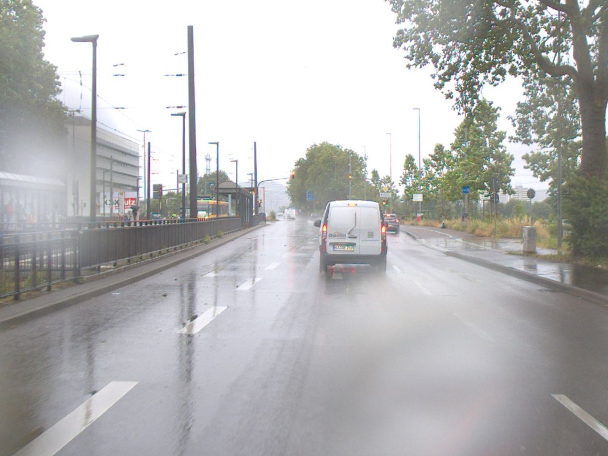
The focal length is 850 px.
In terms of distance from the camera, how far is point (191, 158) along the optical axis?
3571 centimetres

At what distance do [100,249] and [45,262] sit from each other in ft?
10.3

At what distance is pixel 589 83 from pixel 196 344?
60.6 ft

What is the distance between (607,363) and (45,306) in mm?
7843

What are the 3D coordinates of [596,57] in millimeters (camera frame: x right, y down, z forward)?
(9672, -5362, 27282)

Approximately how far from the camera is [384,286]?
17317 mm

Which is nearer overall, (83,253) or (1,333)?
(1,333)

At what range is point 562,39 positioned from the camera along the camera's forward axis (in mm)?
28118

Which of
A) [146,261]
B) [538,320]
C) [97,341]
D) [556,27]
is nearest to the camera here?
[97,341]

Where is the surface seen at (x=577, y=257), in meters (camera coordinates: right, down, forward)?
(8.01, 0.82, 24.30)

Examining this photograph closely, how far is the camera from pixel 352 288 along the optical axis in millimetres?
20861

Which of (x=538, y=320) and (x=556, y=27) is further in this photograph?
(x=556, y=27)

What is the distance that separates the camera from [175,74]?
35788 mm

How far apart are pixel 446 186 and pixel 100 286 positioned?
5546 centimetres

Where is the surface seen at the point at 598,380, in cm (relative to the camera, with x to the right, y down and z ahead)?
(277, 136, 780)

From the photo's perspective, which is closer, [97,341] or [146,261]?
[97,341]

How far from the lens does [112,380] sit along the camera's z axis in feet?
25.3

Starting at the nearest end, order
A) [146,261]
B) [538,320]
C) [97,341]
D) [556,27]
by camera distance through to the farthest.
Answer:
[97,341], [538,320], [146,261], [556,27]

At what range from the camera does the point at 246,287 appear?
1691 centimetres

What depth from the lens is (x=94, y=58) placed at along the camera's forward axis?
1747cm

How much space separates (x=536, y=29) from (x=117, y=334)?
25.2 metres

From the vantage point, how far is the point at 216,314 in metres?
12.6

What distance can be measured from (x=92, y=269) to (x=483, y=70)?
18.0 metres
